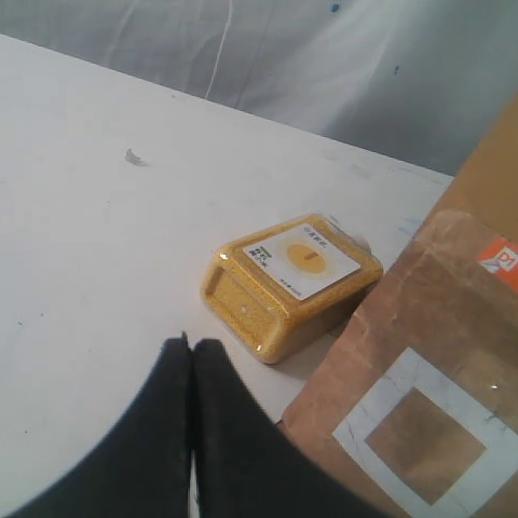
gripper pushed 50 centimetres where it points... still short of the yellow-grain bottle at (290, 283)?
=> No
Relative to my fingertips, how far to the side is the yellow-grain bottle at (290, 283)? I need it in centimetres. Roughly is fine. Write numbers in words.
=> Seven centimetres to the right
